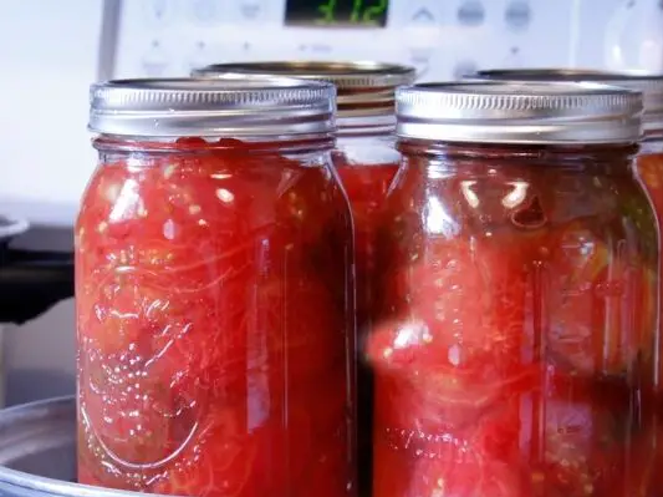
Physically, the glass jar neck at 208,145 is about 0.085 metres in length.
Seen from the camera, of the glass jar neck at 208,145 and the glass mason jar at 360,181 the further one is the glass mason jar.
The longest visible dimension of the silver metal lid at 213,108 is 0.085 metres.
